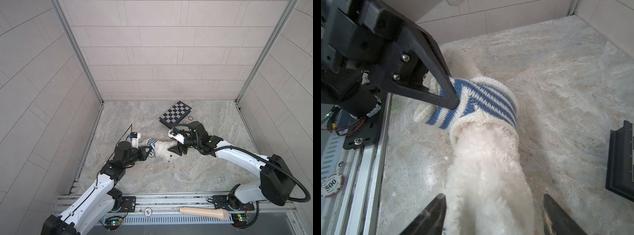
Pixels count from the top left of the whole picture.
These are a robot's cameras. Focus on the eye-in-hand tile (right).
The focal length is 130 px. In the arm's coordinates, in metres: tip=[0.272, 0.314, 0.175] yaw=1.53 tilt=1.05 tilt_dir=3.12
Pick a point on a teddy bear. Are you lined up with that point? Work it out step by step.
Teddy bear: at (485, 162)
Where the gripper would land if it went straight down: (491, 212)
Error right in the image ≈ -0.002 m
Error up in the image ≈ 0.031 m
Image right, in the arm's axes = (cos(yaw), sin(yaw)) = (cos(1.53), sin(1.53)) = (0.041, 0.999)
Image up, in the arm's axes = (-sin(yaw), cos(yaw)) = (-0.999, 0.041)
Move = error right * image right + error up * image up = -0.002 * (0.041, 0.999) + 0.031 * (-0.999, 0.041) = (-0.031, -0.001) m
Target = tip + move = (0.272, 0.314) + (-0.031, -0.001) = (0.241, 0.313) m
Length of the move = sqrt((-0.031)^2 + (-0.001)^2) = 0.031 m
Lined up (within 0.02 m)? 0.031 >= 0.02, so no
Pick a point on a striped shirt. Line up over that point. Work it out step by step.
Striped shirt: at (487, 102)
Where the gripper would land if it went straight down: (491, 212)
Error right in the image ≈ -0.001 m
Error up in the image ≈ 0.089 m
Image right, in the arm's axes = (cos(yaw), sin(yaw)) = (cos(1.53), sin(1.53)) = (0.041, 0.999)
Image up, in the arm's axes = (-sin(yaw), cos(yaw)) = (-0.999, 0.041)
Move = error right * image right + error up * image up = -0.001 * (0.041, 0.999) + 0.089 * (-0.999, 0.041) = (-0.089, 0.003) m
Target = tip + move = (0.272, 0.314) + (-0.089, 0.003) = (0.183, 0.317) m
Length of the move = sqrt((-0.089)^2 + 0.003^2) = 0.089 m
Lined up before moving (within 0.02 m)? 0.089 >= 0.02, so no
